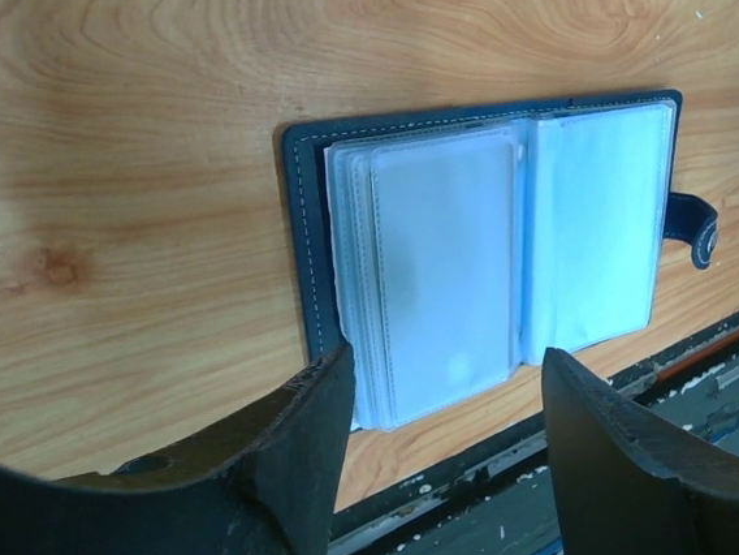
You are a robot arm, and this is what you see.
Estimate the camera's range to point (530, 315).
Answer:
20.7cm
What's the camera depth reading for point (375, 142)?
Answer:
16.0cm
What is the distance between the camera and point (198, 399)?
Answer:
17.1cm
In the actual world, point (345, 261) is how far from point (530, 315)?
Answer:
8.2cm
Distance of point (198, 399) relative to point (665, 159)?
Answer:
18.3cm
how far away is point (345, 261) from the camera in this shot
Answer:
16.5cm
